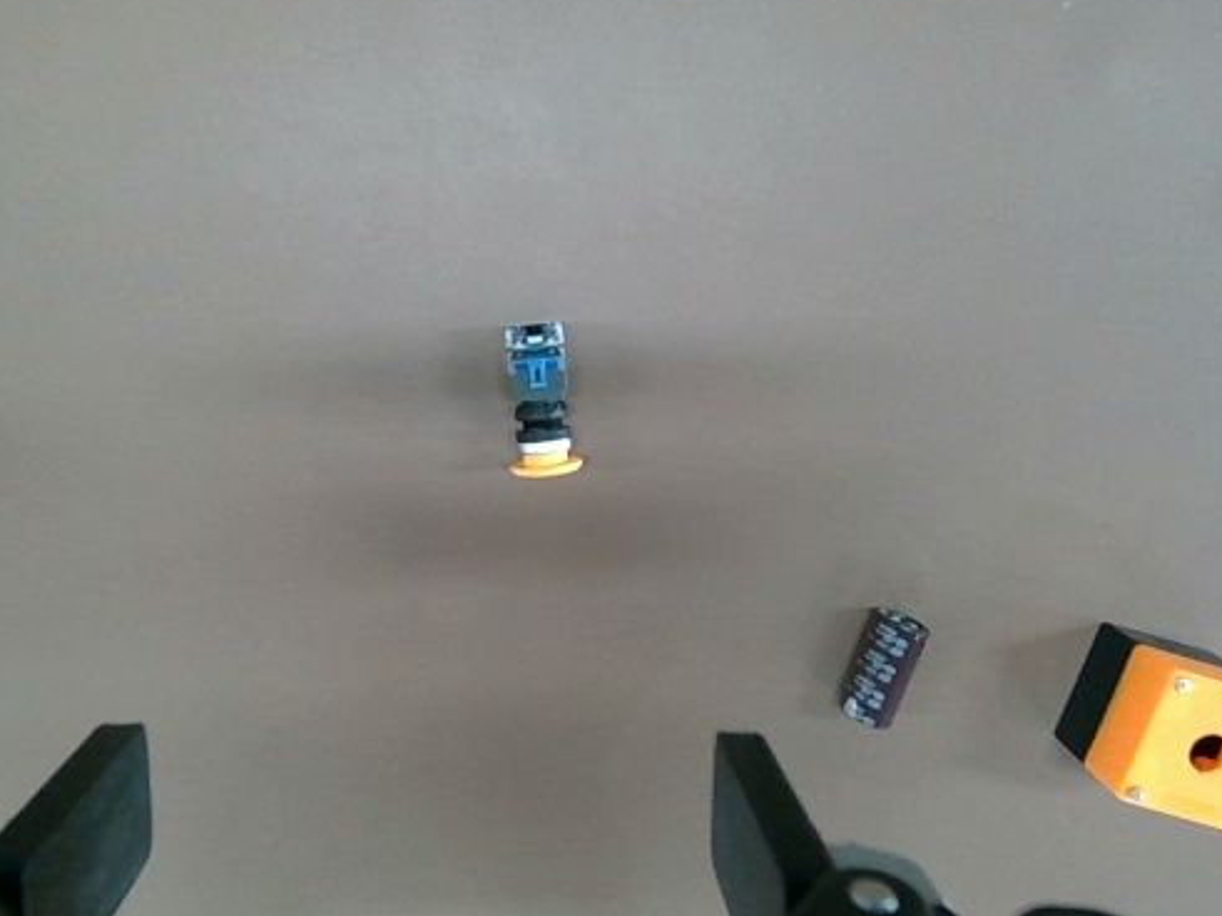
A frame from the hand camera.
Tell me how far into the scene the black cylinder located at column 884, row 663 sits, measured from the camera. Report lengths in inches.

It's roughly 21 inches from the lens.

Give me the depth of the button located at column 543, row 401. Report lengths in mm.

Roughly 507 millimeters.

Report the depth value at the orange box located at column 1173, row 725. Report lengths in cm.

Close to 50 centimeters.

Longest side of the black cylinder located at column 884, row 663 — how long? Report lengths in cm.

Estimated 7 centimeters.

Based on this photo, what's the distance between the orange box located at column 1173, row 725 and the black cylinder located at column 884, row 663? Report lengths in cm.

Straight line: 14 centimeters.

